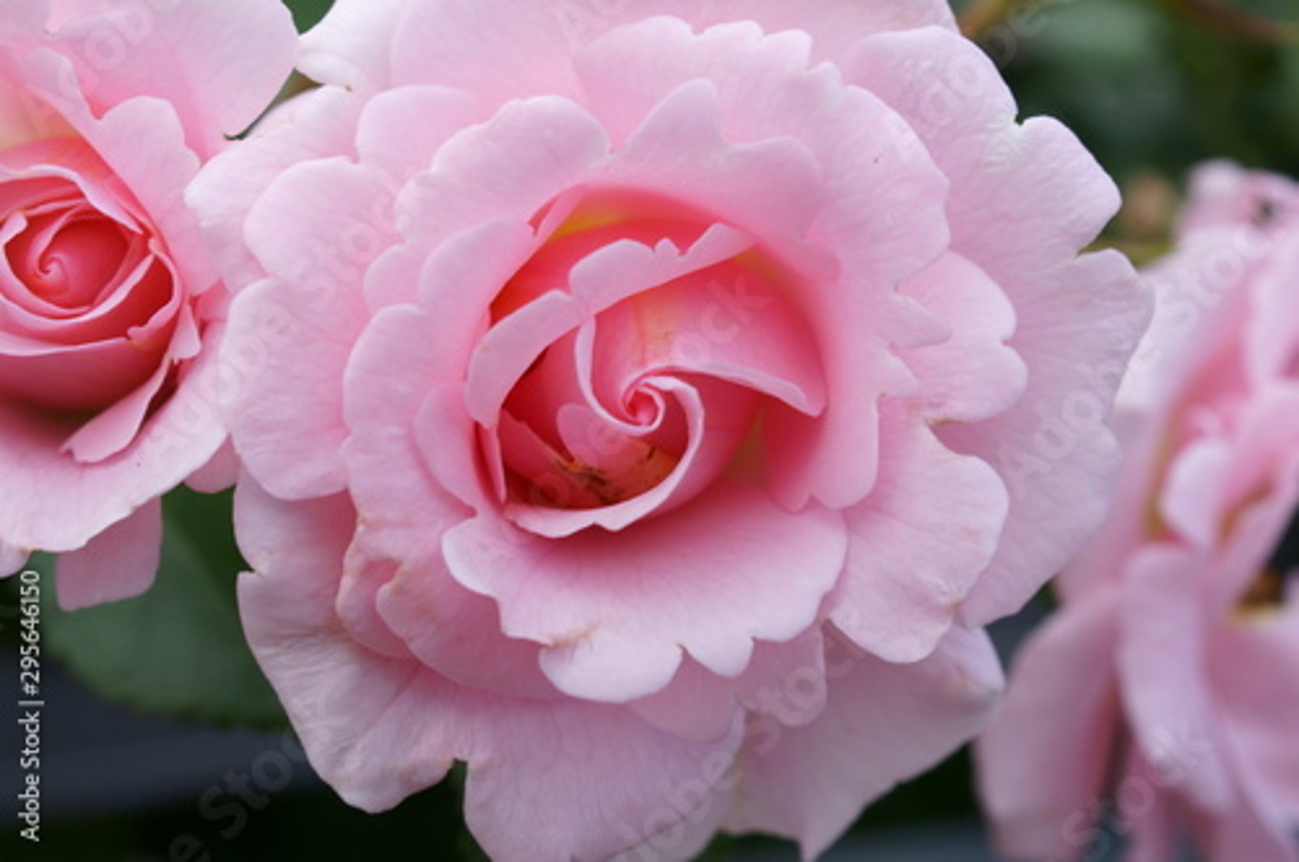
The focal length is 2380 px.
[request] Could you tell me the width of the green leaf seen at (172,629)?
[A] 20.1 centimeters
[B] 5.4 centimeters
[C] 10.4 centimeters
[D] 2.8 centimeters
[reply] D
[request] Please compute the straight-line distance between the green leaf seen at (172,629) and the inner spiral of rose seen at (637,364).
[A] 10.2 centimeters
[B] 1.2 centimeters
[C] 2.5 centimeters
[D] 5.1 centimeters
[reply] A
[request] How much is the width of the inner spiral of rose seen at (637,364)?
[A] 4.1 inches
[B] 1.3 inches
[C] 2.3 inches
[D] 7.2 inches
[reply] B
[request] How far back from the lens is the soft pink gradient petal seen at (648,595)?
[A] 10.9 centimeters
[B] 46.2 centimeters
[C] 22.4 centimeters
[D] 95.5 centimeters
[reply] C
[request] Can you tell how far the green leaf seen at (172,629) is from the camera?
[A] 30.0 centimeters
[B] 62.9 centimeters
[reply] A
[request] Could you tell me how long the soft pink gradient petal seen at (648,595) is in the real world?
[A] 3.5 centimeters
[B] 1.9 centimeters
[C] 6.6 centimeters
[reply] A
